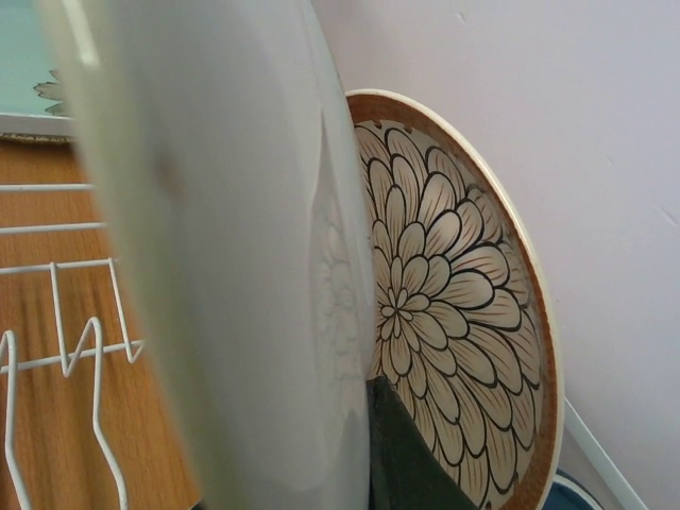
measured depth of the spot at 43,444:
20.7 centimetres.
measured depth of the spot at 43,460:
20.3 centimetres.
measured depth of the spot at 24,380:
22.0 centimetres.
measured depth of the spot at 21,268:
25.4 centimetres.
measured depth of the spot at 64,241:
28.0 centimetres.
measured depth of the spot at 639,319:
24.4 centimetres.
